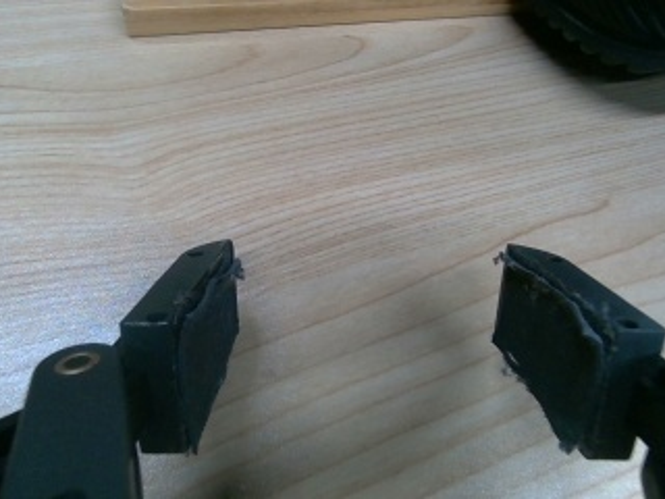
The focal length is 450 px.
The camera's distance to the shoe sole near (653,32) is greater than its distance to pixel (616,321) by 8 centimeters.
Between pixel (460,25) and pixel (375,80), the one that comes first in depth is pixel (375,80).
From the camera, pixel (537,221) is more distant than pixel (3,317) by 4 centimeters.
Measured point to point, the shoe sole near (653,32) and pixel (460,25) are 7 centimeters apart.
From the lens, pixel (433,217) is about 13 centimeters away.
